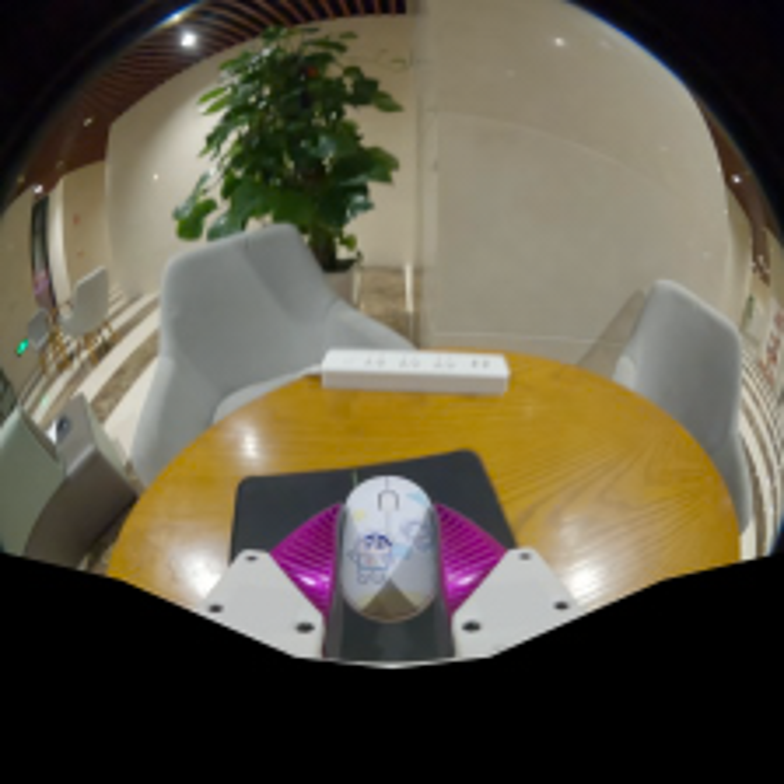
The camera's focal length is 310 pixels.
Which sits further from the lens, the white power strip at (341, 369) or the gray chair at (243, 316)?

The gray chair

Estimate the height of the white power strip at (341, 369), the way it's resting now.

Around 3.2cm

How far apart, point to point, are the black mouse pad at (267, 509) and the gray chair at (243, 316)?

Around 75.3cm

